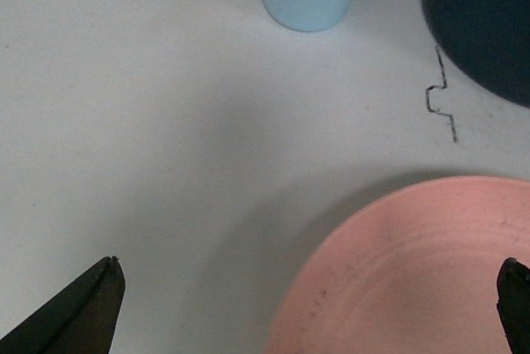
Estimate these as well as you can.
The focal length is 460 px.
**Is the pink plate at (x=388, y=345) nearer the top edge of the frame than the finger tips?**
No.

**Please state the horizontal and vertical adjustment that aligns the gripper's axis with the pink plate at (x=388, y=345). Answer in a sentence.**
Move the gripper 5.3 centimeters right and 11.4 centimeters down.

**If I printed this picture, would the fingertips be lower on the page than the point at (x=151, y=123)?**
Yes.

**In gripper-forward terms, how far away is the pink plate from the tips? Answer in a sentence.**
I'd say 6.8 centimeters.

